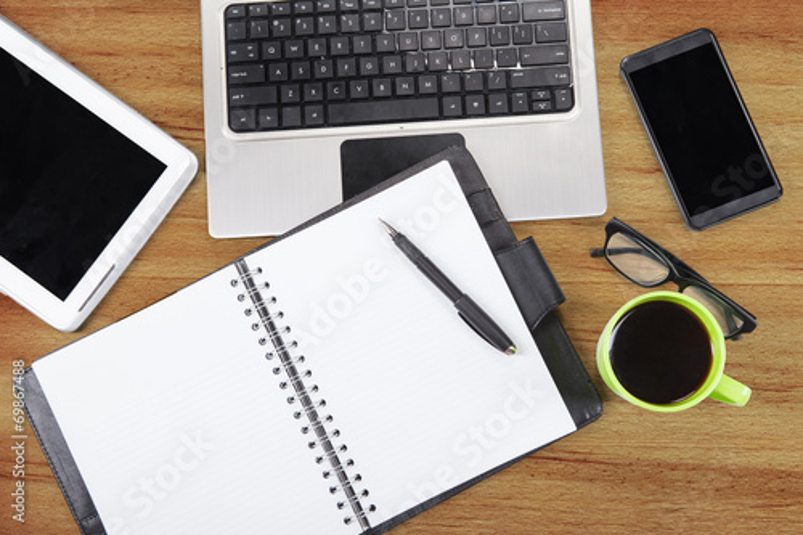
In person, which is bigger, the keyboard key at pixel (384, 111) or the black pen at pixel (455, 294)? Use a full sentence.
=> Between the keyboard key at pixel (384, 111) and the black pen at pixel (455, 294), the one that would be longer end to end is the black pen.
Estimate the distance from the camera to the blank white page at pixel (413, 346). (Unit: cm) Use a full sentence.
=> As far as I can tell, the blank white page at pixel (413, 346) is 85 centimeters from the camera.
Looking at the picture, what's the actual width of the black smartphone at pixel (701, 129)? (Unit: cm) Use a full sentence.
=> Edge to edge, the black smartphone at pixel (701, 129) spans 8 centimeters.
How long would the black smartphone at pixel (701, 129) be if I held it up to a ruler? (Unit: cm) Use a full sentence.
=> The estimated length of the black smartphone at pixel (701, 129) is 15 centimeters.
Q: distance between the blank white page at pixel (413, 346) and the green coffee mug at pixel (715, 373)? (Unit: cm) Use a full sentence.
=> The distance separating the blank white page at pixel (413, 346) and the green coffee mug at pixel (715, 373) is roughly 23 centimeters.
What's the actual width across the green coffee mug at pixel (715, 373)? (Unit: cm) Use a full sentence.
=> The green coffee mug at pixel (715, 373) is approximately 9 centimeters in width.
